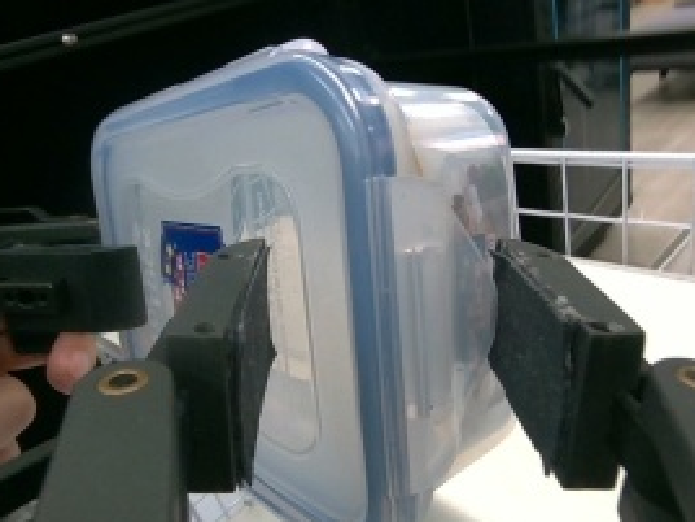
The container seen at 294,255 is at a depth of 10.6 centimeters.
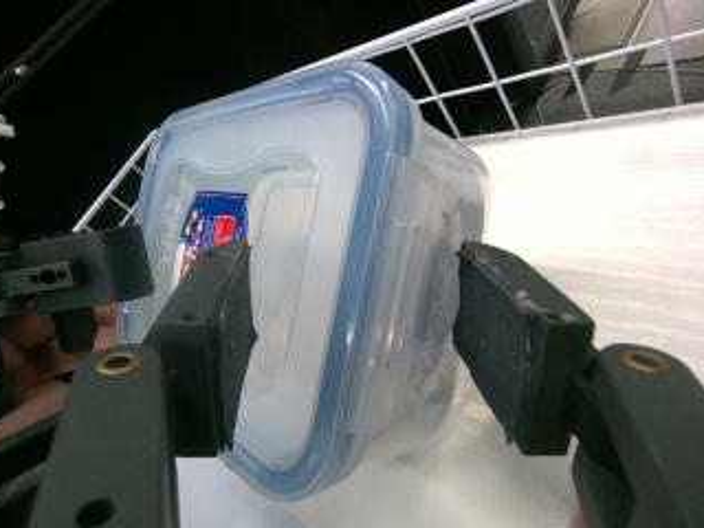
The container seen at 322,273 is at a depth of 9.3 centimeters.
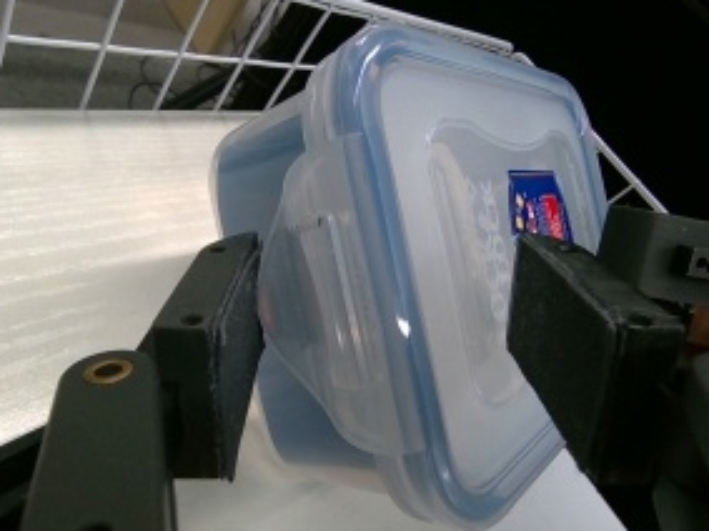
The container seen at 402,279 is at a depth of 9.6 centimeters.
